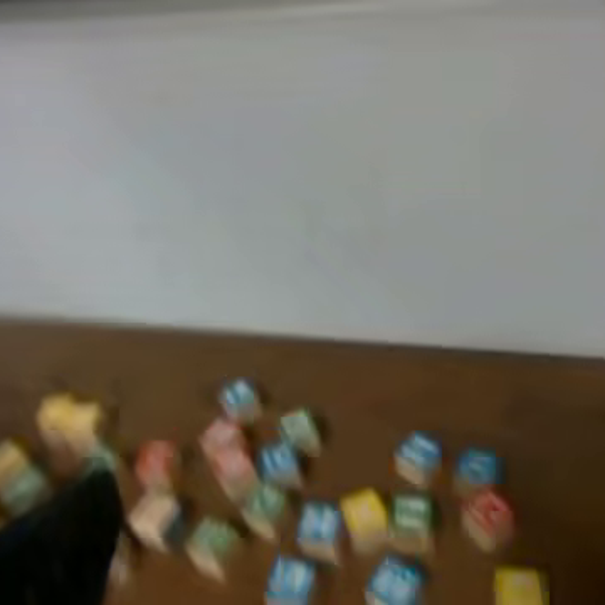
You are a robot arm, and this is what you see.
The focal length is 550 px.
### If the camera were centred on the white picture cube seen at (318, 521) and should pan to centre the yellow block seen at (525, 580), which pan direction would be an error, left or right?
left

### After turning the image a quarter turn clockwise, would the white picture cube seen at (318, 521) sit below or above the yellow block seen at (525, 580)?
above

